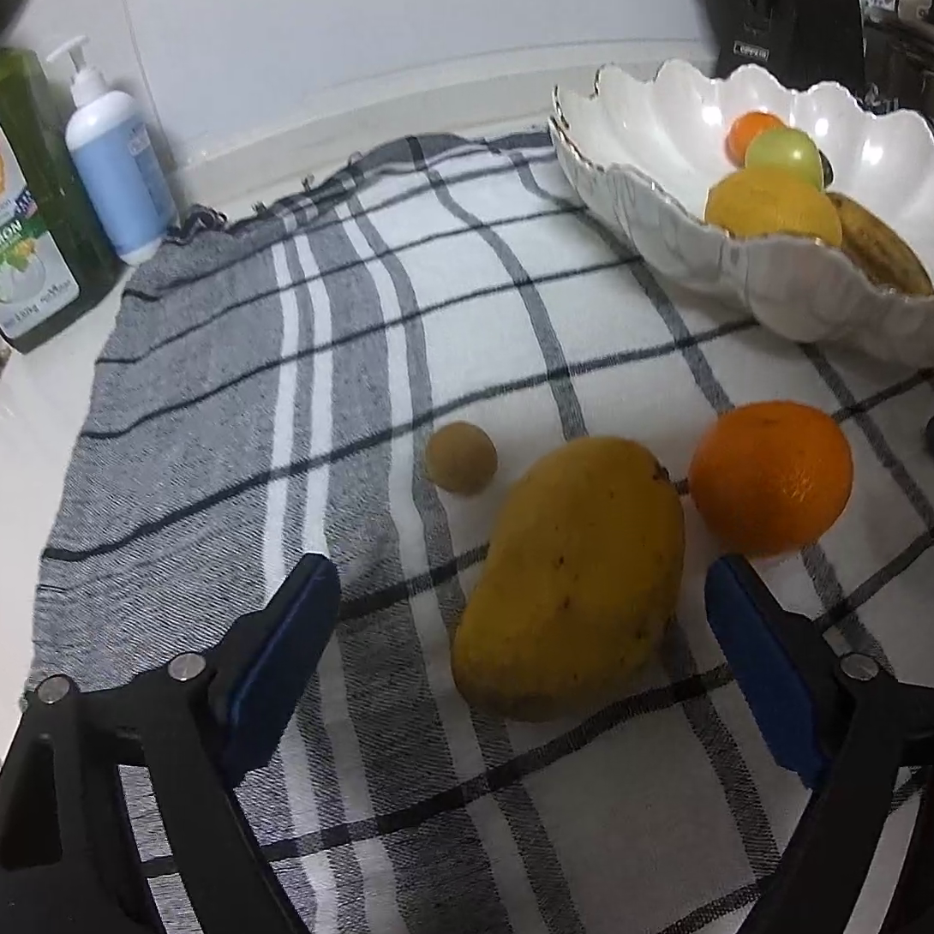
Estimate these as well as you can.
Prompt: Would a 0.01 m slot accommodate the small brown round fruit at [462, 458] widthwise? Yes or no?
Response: no

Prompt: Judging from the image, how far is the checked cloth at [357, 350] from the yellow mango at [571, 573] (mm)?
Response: That's roughly 146 mm.

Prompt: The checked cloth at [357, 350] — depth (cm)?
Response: I'd say 21.6 cm.

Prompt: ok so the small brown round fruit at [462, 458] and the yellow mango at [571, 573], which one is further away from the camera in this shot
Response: It would be the small brown round fruit.

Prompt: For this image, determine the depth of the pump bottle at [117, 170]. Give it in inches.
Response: Maybe 10.0 in.

